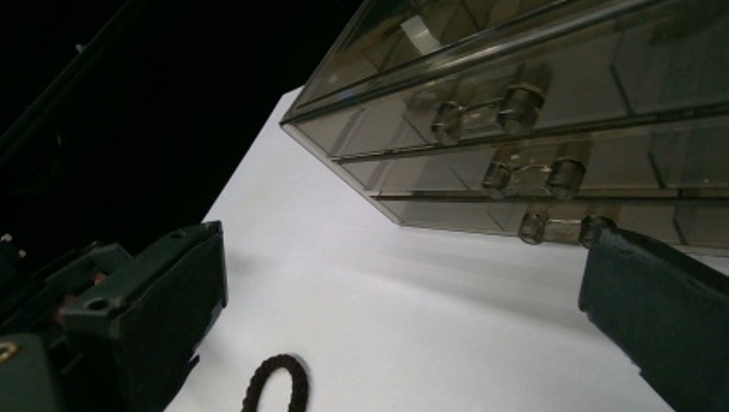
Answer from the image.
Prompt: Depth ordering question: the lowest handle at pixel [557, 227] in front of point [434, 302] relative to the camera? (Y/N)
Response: Y

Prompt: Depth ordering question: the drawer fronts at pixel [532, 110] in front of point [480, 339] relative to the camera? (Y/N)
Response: Y

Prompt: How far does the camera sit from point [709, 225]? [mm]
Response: 116 mm

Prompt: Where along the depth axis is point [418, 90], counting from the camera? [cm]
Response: 12.4 cm

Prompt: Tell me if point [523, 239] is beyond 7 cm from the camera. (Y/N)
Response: Y

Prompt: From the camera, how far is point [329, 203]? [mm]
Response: 340 mm

